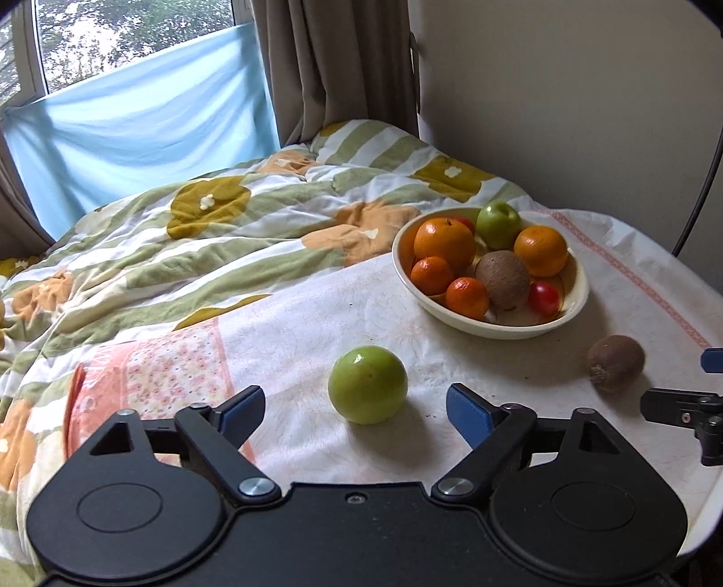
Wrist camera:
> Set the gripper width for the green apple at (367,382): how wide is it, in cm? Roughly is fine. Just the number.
5
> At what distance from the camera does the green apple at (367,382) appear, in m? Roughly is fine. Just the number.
0.21
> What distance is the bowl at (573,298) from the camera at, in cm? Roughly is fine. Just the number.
27
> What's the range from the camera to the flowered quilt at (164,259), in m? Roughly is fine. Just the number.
0.69
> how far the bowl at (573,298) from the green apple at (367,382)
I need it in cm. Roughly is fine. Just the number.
21
